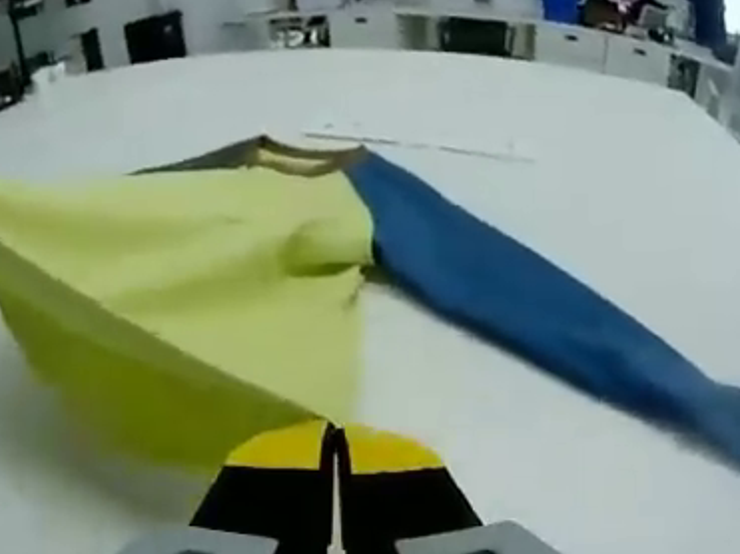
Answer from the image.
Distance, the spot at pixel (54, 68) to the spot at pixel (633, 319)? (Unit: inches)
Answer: 72.3
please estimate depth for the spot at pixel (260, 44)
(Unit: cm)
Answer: 259.7
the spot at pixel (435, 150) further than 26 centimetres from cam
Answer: Yes.
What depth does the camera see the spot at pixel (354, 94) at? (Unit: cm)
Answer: 64.4
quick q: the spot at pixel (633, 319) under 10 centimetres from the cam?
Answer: No.
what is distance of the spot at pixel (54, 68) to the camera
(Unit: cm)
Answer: 113.9
